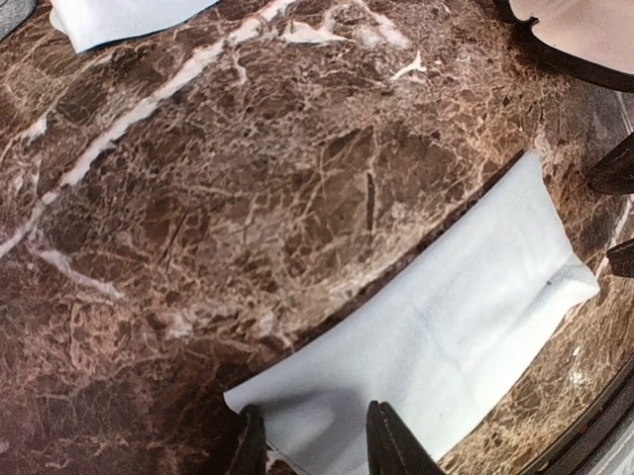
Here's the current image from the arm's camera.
Operator: Ignoring left-right and up-down, how far ahead of the fingers along the approach axis is the cloth at column 441, row 343? Roughly is fine.
Robot: 0.02 m forward.
Operator: alignment move for the cloth at column 441, row 343? Roughly is fine.
Robot: I'd say 0.04 m right and 0.01 m up.
